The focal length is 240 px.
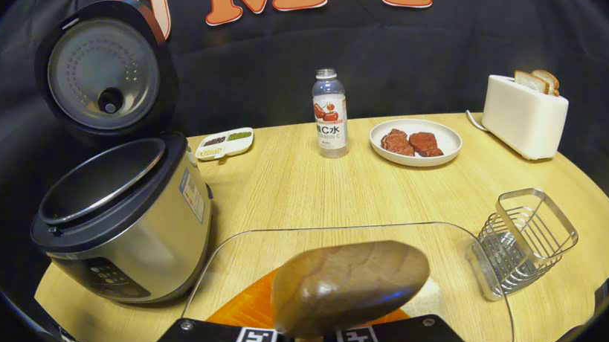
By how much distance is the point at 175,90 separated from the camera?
0.26 meters

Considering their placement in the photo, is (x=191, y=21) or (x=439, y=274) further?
(x=191, y=21)

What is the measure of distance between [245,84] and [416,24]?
541mm

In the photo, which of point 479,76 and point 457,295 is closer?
point 457,295

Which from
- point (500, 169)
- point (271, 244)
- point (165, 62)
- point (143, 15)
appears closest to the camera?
point (143, 15)

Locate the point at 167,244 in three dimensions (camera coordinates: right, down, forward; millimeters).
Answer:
(-130, 81, 191)

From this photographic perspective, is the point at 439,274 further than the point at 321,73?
No

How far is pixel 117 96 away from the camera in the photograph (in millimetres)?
243

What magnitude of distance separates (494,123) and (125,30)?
0.72m

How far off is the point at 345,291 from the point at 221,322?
2.52 inches

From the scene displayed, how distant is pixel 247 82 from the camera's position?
2.141 feet

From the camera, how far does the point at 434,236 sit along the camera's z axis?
264 mm

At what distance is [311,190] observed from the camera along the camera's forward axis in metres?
0.40

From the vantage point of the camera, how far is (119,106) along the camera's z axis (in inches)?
9.97

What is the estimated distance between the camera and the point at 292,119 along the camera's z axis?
2.357 feet

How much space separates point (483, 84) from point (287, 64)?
63.3 cm

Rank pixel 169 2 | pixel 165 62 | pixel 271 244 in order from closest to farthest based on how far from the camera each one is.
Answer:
pixel 165 62 → pixel 271 244 → pixel 169 2

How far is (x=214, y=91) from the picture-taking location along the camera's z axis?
67.5 centimetres

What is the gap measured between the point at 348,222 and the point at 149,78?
13.63 inches

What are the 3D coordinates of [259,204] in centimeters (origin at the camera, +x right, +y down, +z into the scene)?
(-7.4, 6.3, 38.9)

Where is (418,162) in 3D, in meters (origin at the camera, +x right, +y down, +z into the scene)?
(0.202, -0.015, 0.391)

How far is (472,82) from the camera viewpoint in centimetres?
56.6

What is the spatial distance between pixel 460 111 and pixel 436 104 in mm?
100
